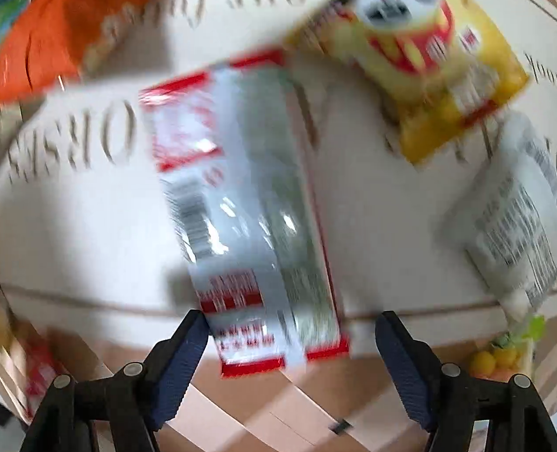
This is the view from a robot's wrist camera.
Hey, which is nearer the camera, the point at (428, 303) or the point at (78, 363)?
the point at (428, 303)
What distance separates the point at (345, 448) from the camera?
roughly 169 mm
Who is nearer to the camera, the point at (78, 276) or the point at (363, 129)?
the point at (363, 129)
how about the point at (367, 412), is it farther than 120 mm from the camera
yep
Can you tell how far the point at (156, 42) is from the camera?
roughly 113 mm
